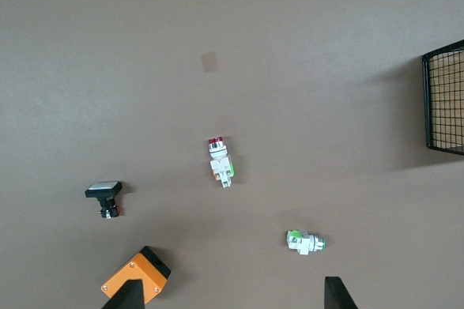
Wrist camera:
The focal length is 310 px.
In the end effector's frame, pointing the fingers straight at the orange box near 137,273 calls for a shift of 18.3 cm to the left and 13.6 cm down.
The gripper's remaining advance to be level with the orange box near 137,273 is 32.2 cm.
